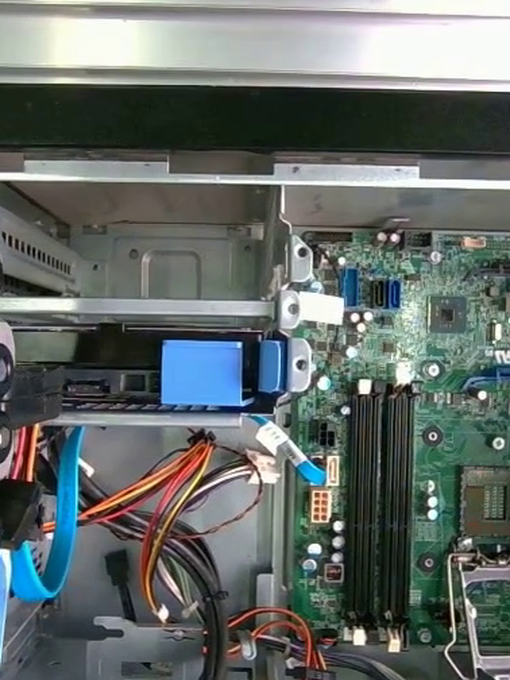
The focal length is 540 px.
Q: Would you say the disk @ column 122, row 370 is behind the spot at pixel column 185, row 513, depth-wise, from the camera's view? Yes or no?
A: no
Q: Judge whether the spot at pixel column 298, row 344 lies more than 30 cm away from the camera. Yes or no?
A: no
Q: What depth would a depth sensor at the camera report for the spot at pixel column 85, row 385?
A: 17.8 cm
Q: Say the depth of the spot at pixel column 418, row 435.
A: 31.6 cm
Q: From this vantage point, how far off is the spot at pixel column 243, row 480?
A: 32.1 cm
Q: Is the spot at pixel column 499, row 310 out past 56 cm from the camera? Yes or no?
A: no
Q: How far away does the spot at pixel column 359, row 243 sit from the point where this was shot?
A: 31.8 cm
